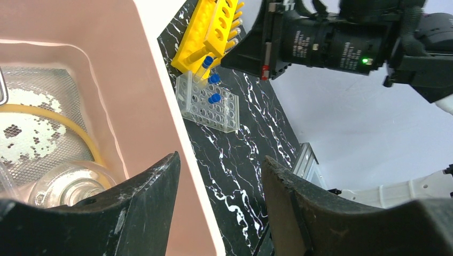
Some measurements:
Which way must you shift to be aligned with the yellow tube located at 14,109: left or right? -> For the yellow tube located at 14,109, it's left.
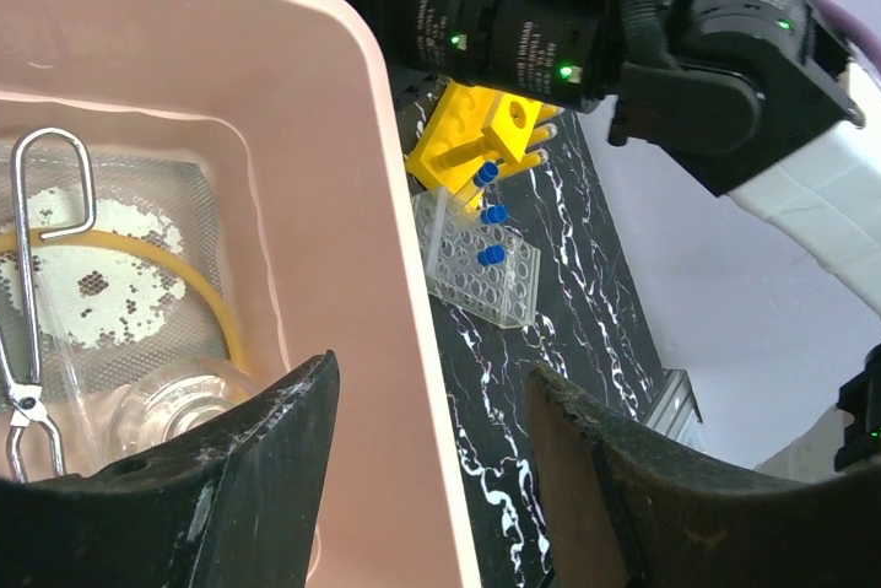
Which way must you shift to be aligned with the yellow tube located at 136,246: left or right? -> For the yellow tube located at 136,246, it's left.
